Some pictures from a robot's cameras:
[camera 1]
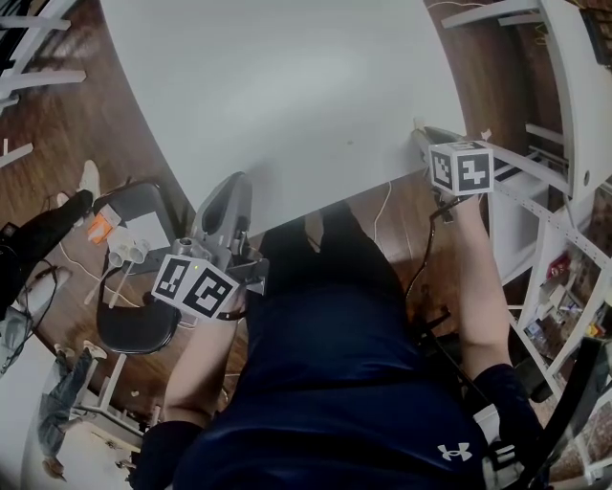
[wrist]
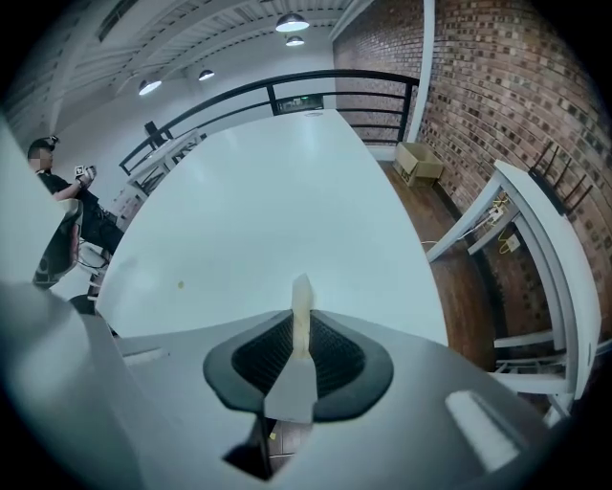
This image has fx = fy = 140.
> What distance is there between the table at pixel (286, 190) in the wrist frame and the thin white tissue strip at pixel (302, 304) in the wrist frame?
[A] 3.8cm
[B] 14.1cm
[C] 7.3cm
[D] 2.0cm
B
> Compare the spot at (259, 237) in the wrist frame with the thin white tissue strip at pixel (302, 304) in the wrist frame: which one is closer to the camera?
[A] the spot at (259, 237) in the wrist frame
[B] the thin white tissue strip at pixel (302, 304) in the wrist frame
B
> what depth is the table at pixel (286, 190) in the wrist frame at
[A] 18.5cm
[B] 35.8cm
A
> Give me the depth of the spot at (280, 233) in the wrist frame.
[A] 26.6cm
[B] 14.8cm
B
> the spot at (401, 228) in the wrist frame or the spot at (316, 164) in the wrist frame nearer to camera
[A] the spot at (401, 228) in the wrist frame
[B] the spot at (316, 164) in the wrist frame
A
